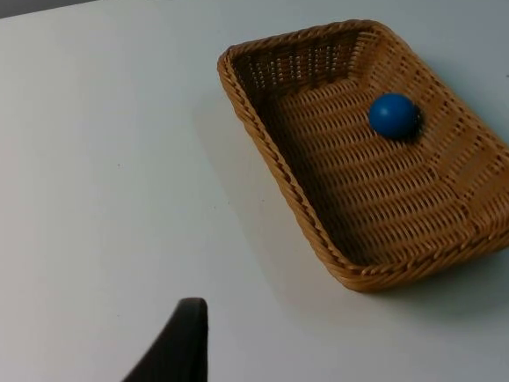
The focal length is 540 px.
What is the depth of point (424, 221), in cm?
47.9
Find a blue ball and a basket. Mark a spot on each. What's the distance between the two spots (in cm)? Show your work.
Blue ball: pixel (392, 113), depth ≈ 52.3 cm
Basket: pixel (390, 212), depth ≈ 48.7 cm
Gap across the image ≈ 9.4 cm
Depth gap = 52.3 − 48.7 = 3.6 cm
Straight-line distance = √(gap across the image² + depth gap²) = √(9.4² + 3.6²) = 10.1 cm
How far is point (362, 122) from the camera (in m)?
0.563
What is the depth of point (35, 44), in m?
0.673
